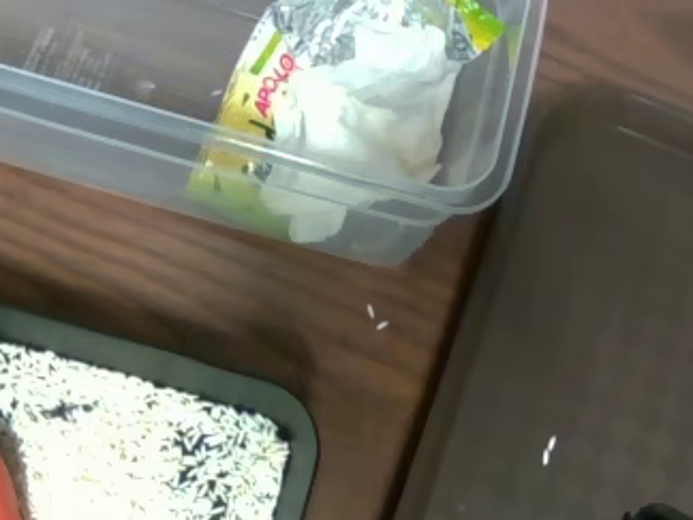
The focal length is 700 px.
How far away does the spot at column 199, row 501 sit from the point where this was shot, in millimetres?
About 280 mm
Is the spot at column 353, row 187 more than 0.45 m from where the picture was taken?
No
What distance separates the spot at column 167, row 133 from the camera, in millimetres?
About 233 mm
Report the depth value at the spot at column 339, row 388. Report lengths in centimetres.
About 30.8 cm
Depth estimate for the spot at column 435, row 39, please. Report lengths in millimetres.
About 278 mm
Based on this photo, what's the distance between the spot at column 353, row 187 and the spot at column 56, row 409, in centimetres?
About 15.6 cm
